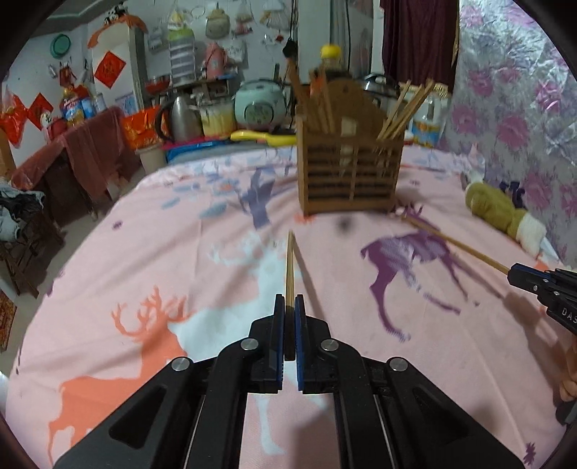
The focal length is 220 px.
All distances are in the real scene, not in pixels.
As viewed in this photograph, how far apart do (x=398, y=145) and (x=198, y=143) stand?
0.805 m

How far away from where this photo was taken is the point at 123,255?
24.8 centimetres

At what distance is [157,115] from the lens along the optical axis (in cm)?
71.0

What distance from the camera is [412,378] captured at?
0.056 meters

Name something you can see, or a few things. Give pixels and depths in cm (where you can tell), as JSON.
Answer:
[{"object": "table stand rice cookers", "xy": [258, 108], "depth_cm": 74.1}, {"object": "slatted wooden utensil holder", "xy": [352, 180], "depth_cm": 28.8}, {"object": "wooden chopstick", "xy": [289, 263]}]

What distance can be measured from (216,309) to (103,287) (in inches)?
6.51

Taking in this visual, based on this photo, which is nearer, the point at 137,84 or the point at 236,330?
the point at 236,330

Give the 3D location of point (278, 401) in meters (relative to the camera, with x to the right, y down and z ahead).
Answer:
(-0.008, 0.109, 0.128)

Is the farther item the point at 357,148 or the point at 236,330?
the point at 357,148

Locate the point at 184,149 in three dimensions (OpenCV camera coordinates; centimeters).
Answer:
(-44.4, -40.5, 79.6)

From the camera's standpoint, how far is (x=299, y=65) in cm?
162.8

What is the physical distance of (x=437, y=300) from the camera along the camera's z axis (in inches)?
7.38

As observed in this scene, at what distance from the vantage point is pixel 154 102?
1.558 m

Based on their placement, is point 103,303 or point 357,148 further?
point 357,148

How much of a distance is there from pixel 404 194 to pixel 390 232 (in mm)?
134

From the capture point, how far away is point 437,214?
0.996 ft

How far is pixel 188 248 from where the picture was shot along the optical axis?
0.254 m

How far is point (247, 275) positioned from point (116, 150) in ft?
6.582
